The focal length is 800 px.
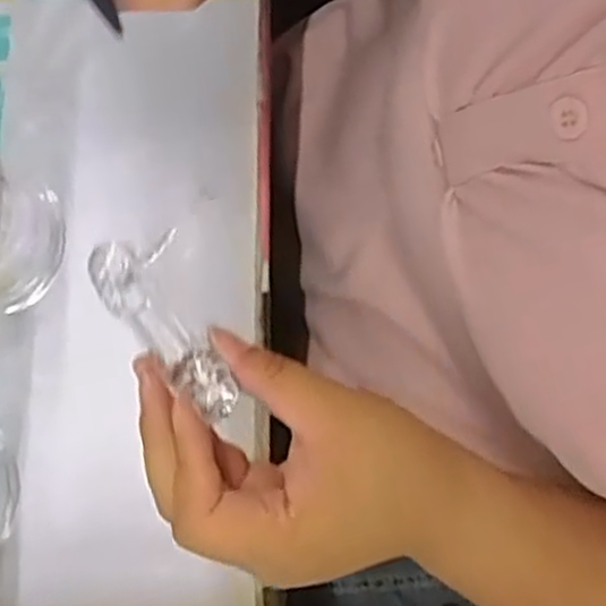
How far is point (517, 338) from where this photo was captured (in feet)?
1.047

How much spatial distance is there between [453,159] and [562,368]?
3.64 inches

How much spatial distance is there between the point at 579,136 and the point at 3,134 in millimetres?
307

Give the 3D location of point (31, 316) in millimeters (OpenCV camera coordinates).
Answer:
(-143, 5, 423)

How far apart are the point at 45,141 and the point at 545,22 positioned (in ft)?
0.913

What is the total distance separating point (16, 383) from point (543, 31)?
0.309 m

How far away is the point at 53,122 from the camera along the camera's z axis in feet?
1.406

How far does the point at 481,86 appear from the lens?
0.303m

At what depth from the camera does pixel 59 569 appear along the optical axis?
415 millimetres

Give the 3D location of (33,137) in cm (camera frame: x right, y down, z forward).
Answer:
(-15.1, -9.3, 43.1)

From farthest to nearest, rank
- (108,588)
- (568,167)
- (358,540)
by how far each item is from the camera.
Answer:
(108,588) > (358,540) > (568,167)

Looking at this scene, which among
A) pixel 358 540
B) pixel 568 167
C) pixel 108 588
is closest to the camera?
pixel 568 167

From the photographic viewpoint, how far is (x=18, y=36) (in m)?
0.425

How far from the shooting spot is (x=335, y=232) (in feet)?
1.603

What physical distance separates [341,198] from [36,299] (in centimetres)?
18.5

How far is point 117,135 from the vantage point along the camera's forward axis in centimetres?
43.8

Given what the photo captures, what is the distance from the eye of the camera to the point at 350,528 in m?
0.303

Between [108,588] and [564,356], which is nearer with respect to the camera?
[564,356]

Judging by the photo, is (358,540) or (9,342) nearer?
(358,540)

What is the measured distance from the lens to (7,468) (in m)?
0.411

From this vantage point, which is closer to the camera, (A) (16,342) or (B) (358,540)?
(B) (358,540)

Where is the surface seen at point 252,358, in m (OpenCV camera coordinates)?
(-0.020, 0.019, 0.310)
